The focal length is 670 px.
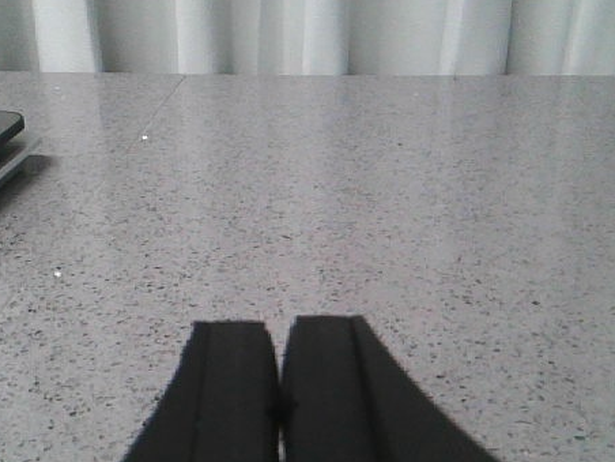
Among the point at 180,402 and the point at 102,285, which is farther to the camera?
the point at 102,285

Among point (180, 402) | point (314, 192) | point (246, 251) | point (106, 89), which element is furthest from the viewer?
point (106, 89)

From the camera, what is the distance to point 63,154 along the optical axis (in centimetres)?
47.0

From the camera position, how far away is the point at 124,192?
41.7 centimetres

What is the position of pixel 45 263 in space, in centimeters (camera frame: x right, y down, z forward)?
(-13.4, 1.7, 33.9)

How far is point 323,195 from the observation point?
421 mm

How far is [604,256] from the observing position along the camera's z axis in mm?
364

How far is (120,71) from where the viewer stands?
71.0 cm

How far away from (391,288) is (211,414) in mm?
253

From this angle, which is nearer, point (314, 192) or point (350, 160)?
point (314, 192)

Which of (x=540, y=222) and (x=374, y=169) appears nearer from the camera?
(x=540, y=222)

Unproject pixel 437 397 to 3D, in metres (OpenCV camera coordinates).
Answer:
(0.049, 0.063, 0.264)

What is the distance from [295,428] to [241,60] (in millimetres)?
663

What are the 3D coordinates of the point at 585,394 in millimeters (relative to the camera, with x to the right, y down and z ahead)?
(106, 62, 270)

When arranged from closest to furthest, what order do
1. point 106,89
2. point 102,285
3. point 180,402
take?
point 180,402, point 102,285, point 106,89

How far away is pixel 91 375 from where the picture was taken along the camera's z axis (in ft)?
0.875

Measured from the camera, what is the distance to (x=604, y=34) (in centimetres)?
68.4

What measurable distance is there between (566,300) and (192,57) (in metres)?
0.491

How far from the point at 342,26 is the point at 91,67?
0.267 m

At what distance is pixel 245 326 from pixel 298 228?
0.279 metres

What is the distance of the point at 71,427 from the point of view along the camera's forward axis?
9.54 inches

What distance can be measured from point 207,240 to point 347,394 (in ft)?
0.927

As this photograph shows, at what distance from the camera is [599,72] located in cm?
70.0
